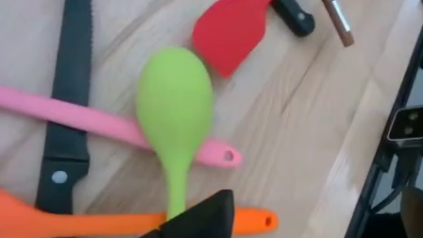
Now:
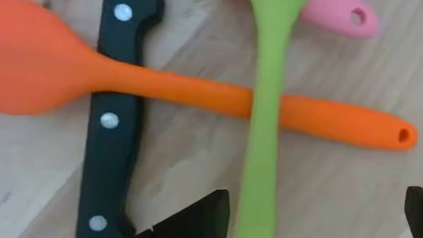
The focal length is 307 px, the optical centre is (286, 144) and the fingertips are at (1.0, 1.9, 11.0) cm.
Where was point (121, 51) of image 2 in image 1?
[57, 205]
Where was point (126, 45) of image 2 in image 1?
[61, 200]
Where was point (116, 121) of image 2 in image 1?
out of view
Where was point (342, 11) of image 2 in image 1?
[218, 153]
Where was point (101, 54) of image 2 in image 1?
[40, 211]
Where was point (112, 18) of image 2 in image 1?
[50, 182]
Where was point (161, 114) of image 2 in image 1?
out of view
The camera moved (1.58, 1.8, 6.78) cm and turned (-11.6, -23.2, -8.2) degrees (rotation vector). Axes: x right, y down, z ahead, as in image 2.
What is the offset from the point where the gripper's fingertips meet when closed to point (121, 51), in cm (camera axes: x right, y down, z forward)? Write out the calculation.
In image 1: (57, 205)
Lens distortion: small
With the camera's turn undone = (57, 205) rotated by (11.6, 23.2, 8.2) degrees = (212, 117)
Shift in x = 212 − 121 = 91 px
Pixels from centre = 212 − 286 = -74 px
Depth = (focal length × move right − pixels from centre × move ahead) ÷ shift = (307 × 1.58 − (-74) × 6.78) ÷ 91 = (485.06 − (-501.72)) ÷ 91 = 986.78 ÷ 91 = 10.8 cm
Right of the camera = (x − centre x) × depth ÷ focal length = (121 − 286) × 10.8 ÷ 307 = -5.8 cm
Down from the camera = (y − centre y) × depth ÷ focal length = (51 − 144) × 10.8 ÷ 307 = -3.3 cm
From the fingertips = (right, down, depth) − fingertips = (-5.8, -3.3, 10.8) − (1.0, 1.9, 11.0) = (-6.8, -5.2, -0.2) cm
Would the fingertips close on that exact spot? no
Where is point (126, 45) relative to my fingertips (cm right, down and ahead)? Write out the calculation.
In image 1: (61, 200)
Lens distortion: small
With the camera's turn undone = (61, 200) rotated by (11.6, 23.2, 8.2) degrees = (215, 114)
Shift in x = 215 − 126 = 89 px
Pixels from centre = 215 − 286 = -71 px
Depth = (focal length × move right − pixels from centre × move ahead) ÷ shift = (307 × 1.58 − (-71) × 6.78) ÷ 89 = (485.06 − (-481.38)) ÷ 89 = 966.44 ÷ 89 = 10.9 cm
Right of the camera = (x − centre x) × depth ÷ focal length = (126 − 286) × 10.9 ÷ 307 = -5.7 cm
Down from the camera = (y − centre y) × depth ÷ focal length = (45 − 144) × 10.9 ÷ 307 = -3.5 cm
From the fingertips = (right, down, depth) − fingertips = (-5.7, -3.5, 10.9) − (1.0, 1.9, 11.0) = (-6.7, -5.4, -0.1) cm
Would the fingertips close on that exact spot? no
